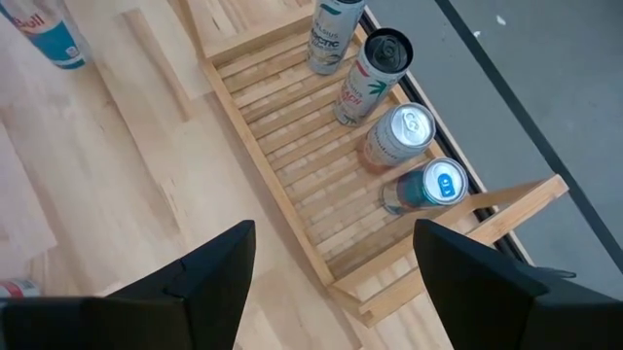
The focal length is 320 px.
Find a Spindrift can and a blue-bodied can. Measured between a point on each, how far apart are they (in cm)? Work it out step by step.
Spindrift can: pixel (377, 71), depth ≈ 33.5 cm
Blue-bodied can: pixel (431, 186), depth ≈ 33.8 cm
Offset across the image ≈ 13.5 cm
Depth offset = 33.8 - 33.5 = 0.3 cm
Total distance = √(offset across the image² + depth offset²) = √(13.5² + 0.3²) = 13.5 cm
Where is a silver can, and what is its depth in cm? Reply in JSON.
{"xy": [399, 137], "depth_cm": 35.7}
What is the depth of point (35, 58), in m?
0.449
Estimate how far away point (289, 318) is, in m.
0.419
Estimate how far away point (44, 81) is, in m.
0.444
